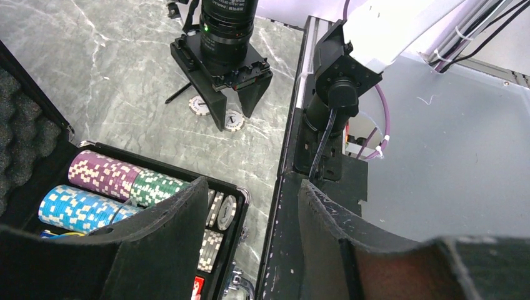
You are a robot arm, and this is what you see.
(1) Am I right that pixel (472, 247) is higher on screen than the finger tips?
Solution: no
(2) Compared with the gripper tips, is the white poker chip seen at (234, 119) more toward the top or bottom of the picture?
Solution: top
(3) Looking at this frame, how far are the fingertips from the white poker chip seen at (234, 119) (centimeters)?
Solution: approximately 26.7 centimetres
